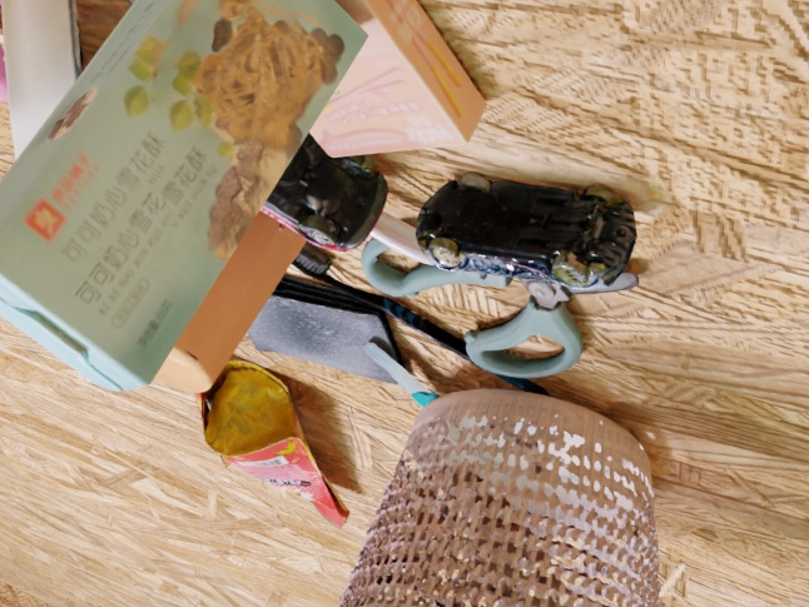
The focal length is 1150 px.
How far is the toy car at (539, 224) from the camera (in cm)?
53.9
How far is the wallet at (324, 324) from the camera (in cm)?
76.7
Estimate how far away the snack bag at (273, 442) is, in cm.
95.7
